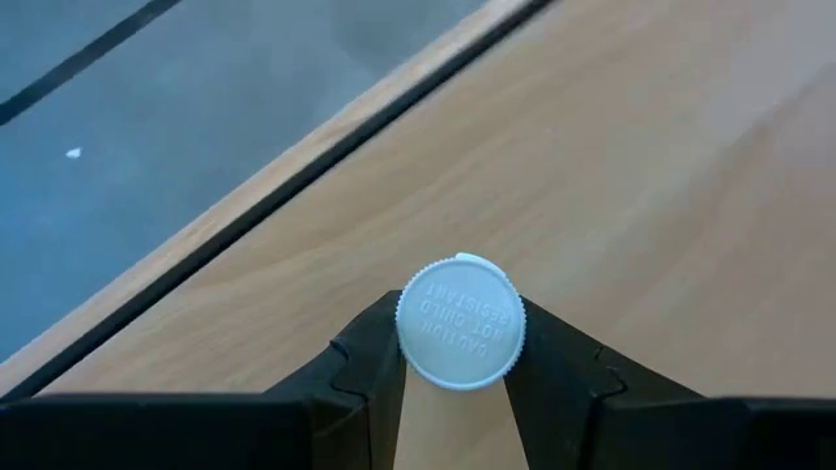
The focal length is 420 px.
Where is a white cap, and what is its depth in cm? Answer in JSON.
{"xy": [460, 317], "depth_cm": 8.2}
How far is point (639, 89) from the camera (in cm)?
15.3
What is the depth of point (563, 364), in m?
0.07
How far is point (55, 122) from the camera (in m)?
1.27
